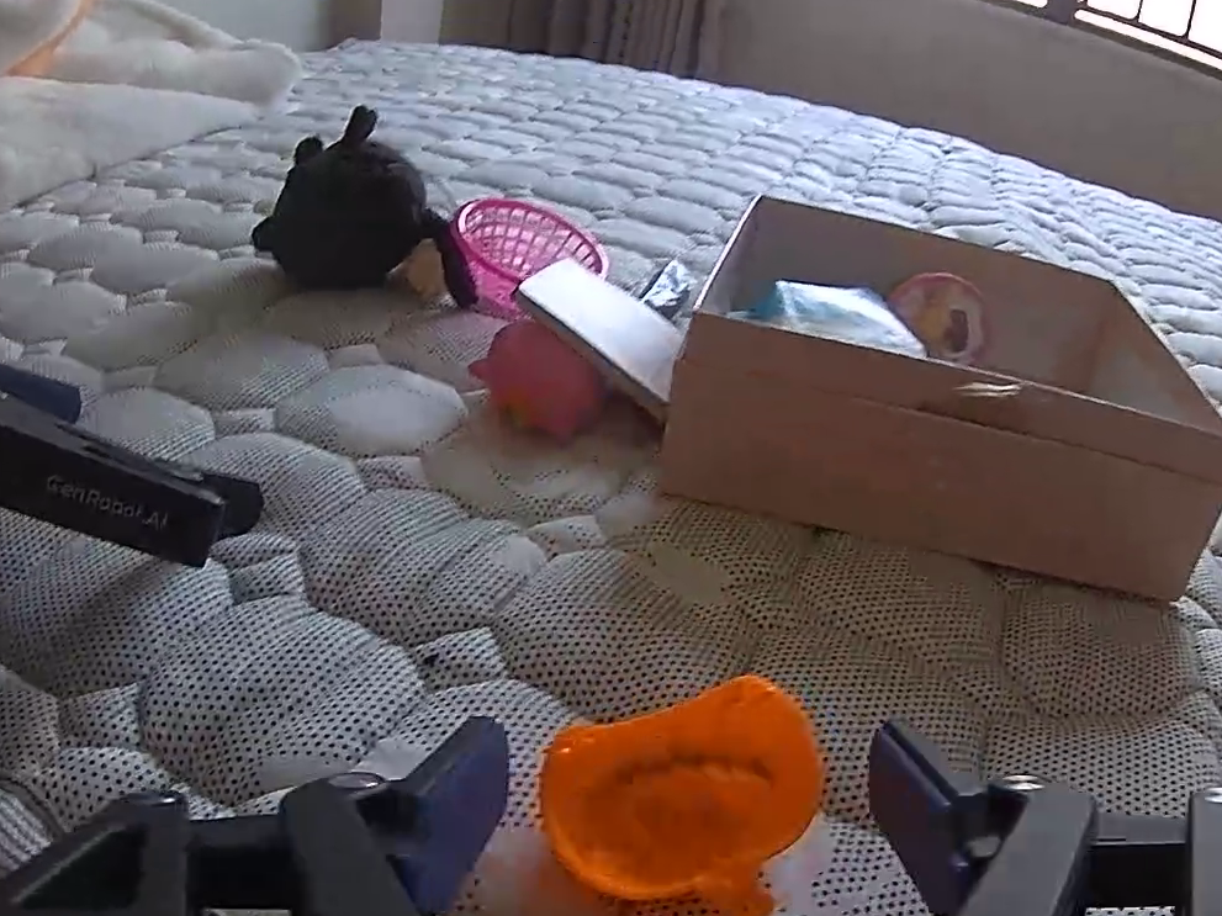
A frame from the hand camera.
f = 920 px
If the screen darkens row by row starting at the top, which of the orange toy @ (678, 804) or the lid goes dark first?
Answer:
the lid
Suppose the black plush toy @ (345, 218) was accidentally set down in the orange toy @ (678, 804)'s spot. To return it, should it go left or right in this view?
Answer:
left
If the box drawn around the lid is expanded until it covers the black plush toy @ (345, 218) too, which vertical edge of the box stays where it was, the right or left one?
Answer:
right
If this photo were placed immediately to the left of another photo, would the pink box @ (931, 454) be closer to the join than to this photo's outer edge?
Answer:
yes
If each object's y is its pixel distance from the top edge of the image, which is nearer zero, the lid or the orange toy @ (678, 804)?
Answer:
the lid
